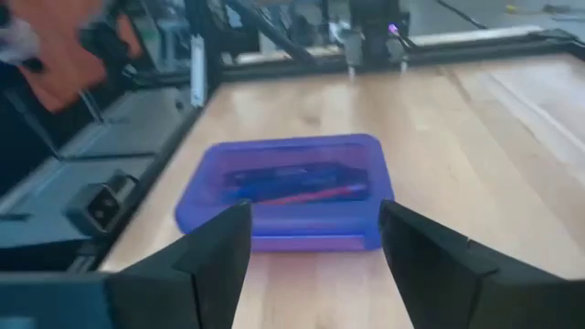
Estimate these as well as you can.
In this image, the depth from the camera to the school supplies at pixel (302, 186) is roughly 35.5 centimeters.
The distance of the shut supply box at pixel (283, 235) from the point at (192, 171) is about 22.4 centimeters.
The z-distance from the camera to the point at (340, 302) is 25.2 centimeters.
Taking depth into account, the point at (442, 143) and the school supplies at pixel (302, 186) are 20.7 centimeters apart.
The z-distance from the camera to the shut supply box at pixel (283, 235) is 25.8 centimeters.
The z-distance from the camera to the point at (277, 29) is 60.6 centimeters.
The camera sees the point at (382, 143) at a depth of 42.0 centimeters.
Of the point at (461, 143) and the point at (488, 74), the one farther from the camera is the point at (488, 74).
